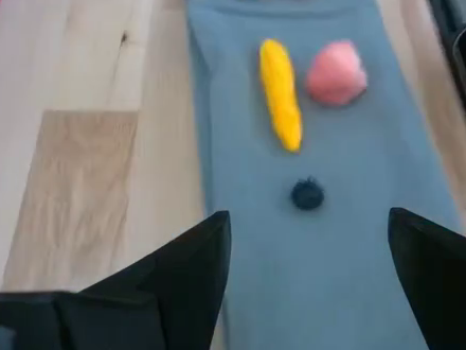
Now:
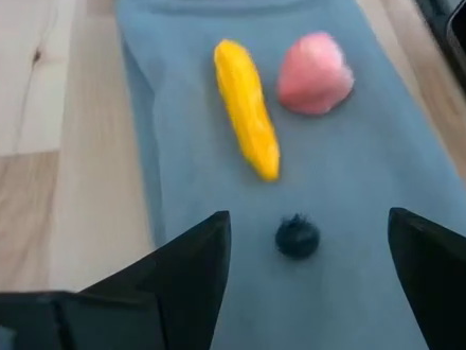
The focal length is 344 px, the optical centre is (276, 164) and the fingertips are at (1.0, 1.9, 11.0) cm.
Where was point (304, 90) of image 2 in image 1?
[327, 86]
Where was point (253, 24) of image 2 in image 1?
[293, 27]
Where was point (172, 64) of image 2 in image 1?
[227, 54]
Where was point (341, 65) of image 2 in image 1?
[358, 68]
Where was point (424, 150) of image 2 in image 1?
[417, 144]
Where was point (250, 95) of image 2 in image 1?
[284, 85]
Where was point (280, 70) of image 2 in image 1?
[309, 67]
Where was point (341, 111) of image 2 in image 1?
[354, 105]
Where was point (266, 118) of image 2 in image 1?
[295, 104]
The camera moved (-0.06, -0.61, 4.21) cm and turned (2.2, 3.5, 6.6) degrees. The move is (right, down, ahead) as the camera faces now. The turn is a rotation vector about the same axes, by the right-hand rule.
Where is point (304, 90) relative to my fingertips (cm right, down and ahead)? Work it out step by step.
In image 1: (327, 86)
Lens distortion: small
With the camera's turn undone = (327, 86) rotated by (-2.2, -3.5, -6.6) degrees = (297, 96)
Shift in x = 297 - 304 = -7 px, too small to triangulate
Depth by eye ≈ 13.7 cm
Right of the camera = (x - centre x) × depth / focal length = (304 - 276) × 13.7 / 344 = 1.1 cm
Down from the camera = (y - centre y) × depth / focal length = (90 - 164) × 13.7 / 344 = -2.9 cm
Offset = (right, down, depth) - fingertips = (1.1, -2.9, 13.7) - (1.0, 1.9, 11.0) = (0.1, -4.8, 2.7) cm
Between the fingers? no
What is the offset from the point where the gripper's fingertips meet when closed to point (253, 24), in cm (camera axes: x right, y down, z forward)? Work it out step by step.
In image 1: (293, 27)
Lens distortion: small
With the camera's turn undone = (293, 27) rotated by (-2.2, -3.5, -6.6) degrees = (257, 42)
Shift in y = 42 - 24 = 18 px
Pixels from centre = 42 - 164 = -122 px
Depth = (focal length × move down - pixels from centre × move ahead) / shift = (344 × (-0.61) - (-122) × 4.21) / 18 = (-209.84 - (-513.62)) / 18 = 303.78 / 18 = 16.9 cm
Right of the camera = (x - centre x) × depth / focal length = (253 - 276) × 16.9 / 344 = -1.1 cm
Down from the camera = (y - centre y) × depth / focal length = (24 - 164) × 16.9 / 344 = -6.9 cm
Offset = (right, down, depth) - fingertips = (-1.1, -6.9, 16.9) - (1.0, 1.9, 11.0) = (-2.1, -8.8, 5.9) cm
Between the fingers? no
